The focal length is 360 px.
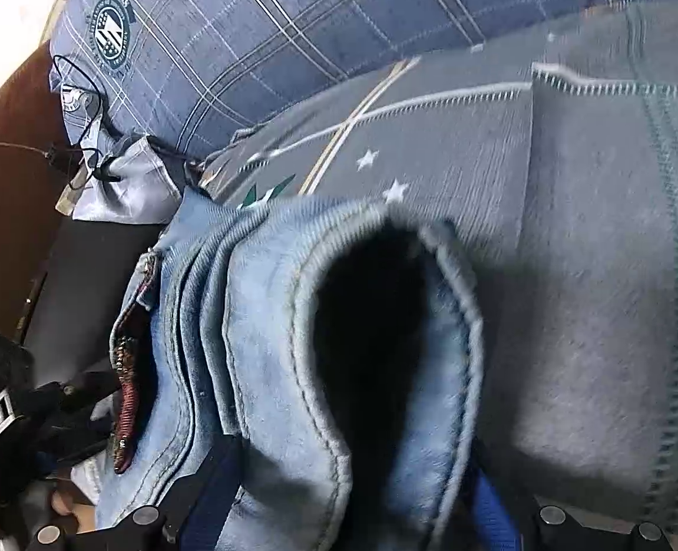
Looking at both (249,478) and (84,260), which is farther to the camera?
(84,260)

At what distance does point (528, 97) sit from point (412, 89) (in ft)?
0.36

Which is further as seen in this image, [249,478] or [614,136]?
[614,136]

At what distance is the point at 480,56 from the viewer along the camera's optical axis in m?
0.23

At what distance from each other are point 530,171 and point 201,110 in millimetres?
445

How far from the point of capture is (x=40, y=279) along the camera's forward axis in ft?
1.57

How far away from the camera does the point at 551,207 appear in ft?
0.42

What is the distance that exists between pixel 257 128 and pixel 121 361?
1.289 ft

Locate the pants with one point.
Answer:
(281,402)

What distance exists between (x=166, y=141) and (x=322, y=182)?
403 millimetres

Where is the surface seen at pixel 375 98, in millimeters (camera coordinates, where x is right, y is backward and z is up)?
(29, -278, 149)

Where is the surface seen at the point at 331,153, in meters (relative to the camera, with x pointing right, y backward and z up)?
(-0.005, -0.259, 0.091)

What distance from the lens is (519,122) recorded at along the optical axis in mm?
160

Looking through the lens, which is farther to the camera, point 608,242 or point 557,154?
point 557,154

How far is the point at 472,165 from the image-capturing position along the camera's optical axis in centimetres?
16.7

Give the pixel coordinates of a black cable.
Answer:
(102, 171)

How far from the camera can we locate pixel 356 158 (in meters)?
0.23

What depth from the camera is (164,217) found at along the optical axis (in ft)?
1.64

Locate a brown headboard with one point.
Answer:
(5,167)

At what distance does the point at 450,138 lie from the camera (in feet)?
0.61
